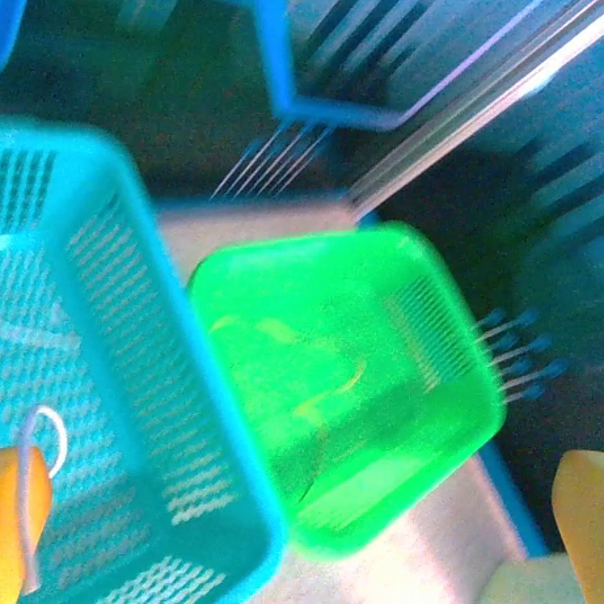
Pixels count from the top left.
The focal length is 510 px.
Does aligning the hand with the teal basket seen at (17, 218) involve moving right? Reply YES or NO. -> NO
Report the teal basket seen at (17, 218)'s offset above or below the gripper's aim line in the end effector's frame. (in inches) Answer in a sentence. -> Move 2.5 in down.
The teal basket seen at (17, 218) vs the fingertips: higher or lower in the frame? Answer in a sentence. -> In the frame, the teal basket seen at (17, 218) appears higher than the fingertips.
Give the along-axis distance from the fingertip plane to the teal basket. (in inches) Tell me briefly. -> The teal basket: 12.6 in.
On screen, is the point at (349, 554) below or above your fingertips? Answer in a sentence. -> In the shot, the point at (349, 554) is below the fingertips.
